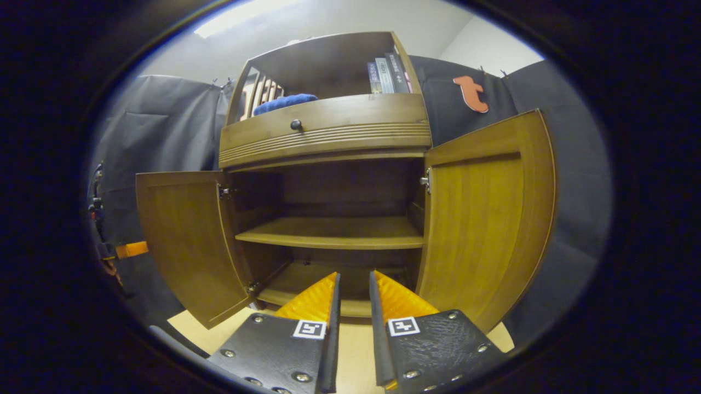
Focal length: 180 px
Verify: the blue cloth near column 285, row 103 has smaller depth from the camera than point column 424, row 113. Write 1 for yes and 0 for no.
0
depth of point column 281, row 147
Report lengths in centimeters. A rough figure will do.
~34cm
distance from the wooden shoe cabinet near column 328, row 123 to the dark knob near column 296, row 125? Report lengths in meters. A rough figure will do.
~0.07m
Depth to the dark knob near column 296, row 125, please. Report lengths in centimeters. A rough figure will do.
~32cm
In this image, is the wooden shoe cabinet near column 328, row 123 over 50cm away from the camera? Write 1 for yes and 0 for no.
0
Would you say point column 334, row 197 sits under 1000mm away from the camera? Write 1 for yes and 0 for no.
1
